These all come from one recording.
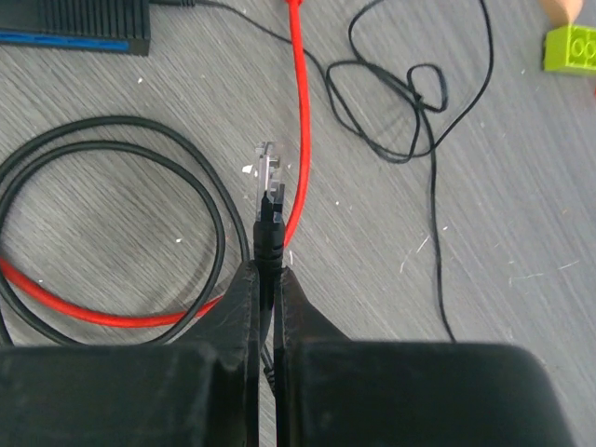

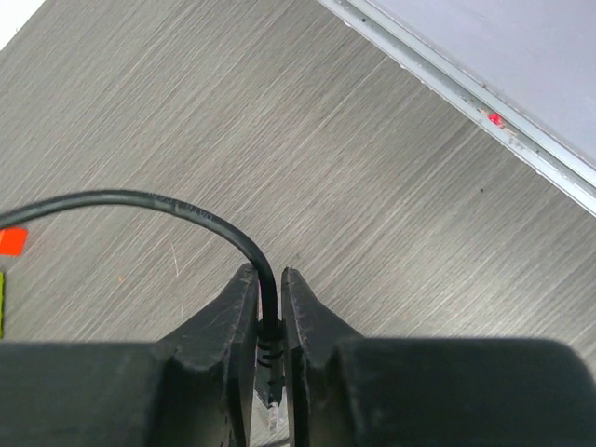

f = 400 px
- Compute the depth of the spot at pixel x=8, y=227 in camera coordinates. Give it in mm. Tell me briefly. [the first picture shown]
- It's roughly 204mm from the lens.
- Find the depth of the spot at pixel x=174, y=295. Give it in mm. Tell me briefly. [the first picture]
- The spot at pixel x=174, y=295 sits about 244mm away.
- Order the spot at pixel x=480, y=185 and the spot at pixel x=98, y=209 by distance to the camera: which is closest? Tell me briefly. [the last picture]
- The spot at pixel x=480, y=185 sits closer.
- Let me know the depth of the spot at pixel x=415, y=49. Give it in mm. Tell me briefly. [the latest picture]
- Depth: 314mm.
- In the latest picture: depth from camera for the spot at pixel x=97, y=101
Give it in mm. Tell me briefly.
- Roughly 372mm.
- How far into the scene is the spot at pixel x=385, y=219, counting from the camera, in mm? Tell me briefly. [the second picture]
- It's 298mm away.
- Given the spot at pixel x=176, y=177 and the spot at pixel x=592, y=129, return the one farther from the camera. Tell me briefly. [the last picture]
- The spot at pixel x=176, y=177 lies farther out.
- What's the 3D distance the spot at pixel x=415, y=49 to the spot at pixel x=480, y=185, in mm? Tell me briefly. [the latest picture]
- Roughly 116mm.
